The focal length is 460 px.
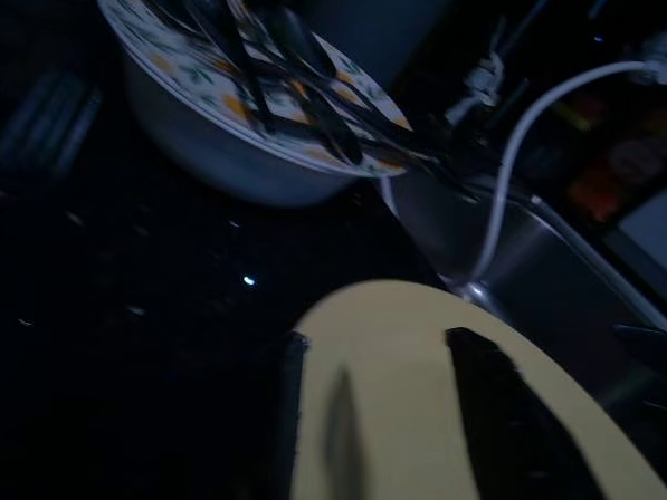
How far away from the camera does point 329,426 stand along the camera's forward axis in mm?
142

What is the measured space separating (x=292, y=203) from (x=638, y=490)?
203 mm

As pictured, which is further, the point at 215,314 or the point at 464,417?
the point at 215,314

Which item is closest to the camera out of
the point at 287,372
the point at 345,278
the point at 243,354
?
the point at 287,372

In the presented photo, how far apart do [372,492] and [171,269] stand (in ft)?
0.350

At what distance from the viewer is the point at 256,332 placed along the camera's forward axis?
175 mm

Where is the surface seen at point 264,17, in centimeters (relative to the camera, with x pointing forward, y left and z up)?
(28.0, 4.3, 14.4)

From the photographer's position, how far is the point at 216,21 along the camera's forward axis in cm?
22.6

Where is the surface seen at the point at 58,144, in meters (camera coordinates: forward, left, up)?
(0.188, 0.114, 0.044)

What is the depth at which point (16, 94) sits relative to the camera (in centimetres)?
19.6

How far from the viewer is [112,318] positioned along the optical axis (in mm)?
146

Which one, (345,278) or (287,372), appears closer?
(287,372)

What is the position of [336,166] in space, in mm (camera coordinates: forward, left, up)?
(201, -1, 37)

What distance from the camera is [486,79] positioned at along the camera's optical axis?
0.548 metres

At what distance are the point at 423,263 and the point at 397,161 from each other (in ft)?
0.286

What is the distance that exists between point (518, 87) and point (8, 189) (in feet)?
1.848

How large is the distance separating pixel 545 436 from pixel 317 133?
17.5 cm

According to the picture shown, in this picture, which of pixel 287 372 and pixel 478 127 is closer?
pixel 287 372

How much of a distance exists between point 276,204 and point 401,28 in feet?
0.754

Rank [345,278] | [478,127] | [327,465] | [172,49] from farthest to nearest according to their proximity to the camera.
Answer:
1. [478,127]
2. [345,278]
3. [172,49]
4. [327,465]

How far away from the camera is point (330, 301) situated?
0.173m

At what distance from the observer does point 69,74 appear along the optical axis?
0.745ft

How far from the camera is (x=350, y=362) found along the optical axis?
162 millimetres
